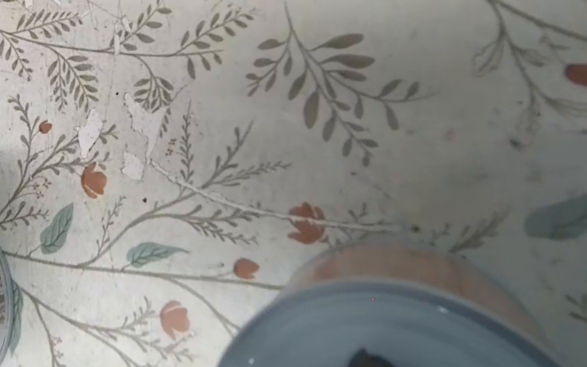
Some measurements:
Tell me the distance from the viewpoint to the surface at 559,21.
around 0.164 m
Depth to the surface at 250,41, please.
around 0.177 m
Please estimate how far the surface at 250,41 lies from the surface at 414,328.
around 0.103 m
Of the surface at 564,247 and the surface at 414,328, is the latter farther from the camera? True or false?
false
How far does the surface at 483,220 lie from the point of view of this shot?
around 0.169 m
